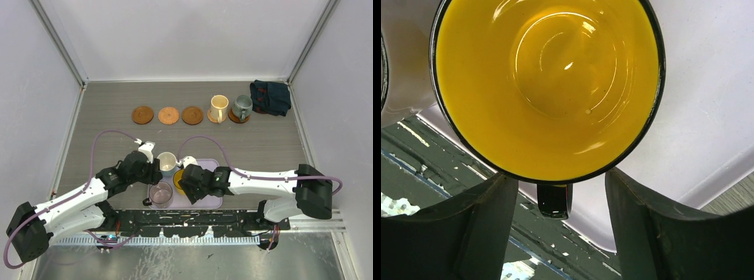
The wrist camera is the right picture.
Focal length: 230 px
**Question:** How far across, left or right, is the orange-yellow cup at (547, 82) from the jaws? [centimeters]
**Answer:** 0.9 cm left

**Question:** Please estimate how far the orange-yellow cup at (547, 82) lies ahead of the gripper tips along its pointing axis. [centimeters]
**Answer:** approx. 4.6 cm

